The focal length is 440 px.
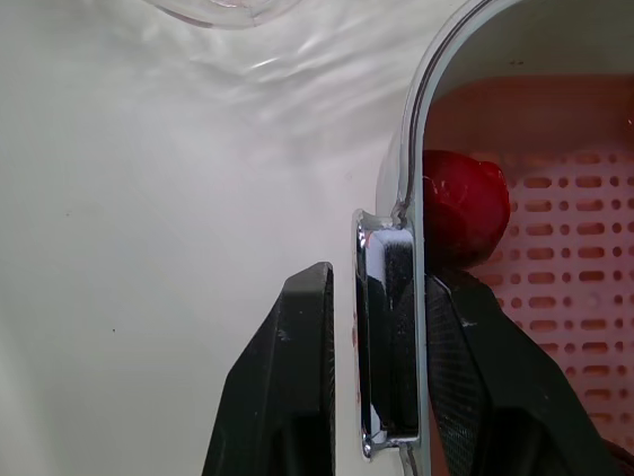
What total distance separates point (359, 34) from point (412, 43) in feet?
0.067

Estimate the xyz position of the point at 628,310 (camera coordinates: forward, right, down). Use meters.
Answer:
(0.138, 0.101, 0.024)

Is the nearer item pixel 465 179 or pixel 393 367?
pixel 393 367

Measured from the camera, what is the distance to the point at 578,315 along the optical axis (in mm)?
136

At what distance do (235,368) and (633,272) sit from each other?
0.135 meters

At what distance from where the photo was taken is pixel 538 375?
6.2 centimetres

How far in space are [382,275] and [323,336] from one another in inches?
0.69

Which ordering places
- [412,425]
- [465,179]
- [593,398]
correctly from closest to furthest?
[412,425]
[465,179]
[593,398]

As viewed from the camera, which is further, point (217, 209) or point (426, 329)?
point (217, 209)

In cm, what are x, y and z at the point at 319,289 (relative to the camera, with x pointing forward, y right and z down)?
(8.0, 0.0, 0.9)

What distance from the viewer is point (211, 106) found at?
0.172 metres

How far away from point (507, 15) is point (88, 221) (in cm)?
15.6

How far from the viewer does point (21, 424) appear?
0.170 metres

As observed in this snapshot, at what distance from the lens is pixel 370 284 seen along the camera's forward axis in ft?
0.262

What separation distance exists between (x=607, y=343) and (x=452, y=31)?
0.371 ft

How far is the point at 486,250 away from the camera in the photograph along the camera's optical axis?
0.113 metres

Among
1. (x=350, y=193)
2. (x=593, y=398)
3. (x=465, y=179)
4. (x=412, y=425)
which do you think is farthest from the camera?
(x=350, y=193)

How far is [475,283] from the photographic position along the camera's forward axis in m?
0.078

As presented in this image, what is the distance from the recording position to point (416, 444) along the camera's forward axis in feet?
0.256

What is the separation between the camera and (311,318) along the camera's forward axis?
0.239ft

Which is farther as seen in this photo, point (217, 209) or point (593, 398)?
point (217, 209)

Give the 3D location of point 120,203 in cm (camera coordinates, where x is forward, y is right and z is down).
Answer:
(17.1, -7.5, -1.3)

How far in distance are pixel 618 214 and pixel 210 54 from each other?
154 millimetres
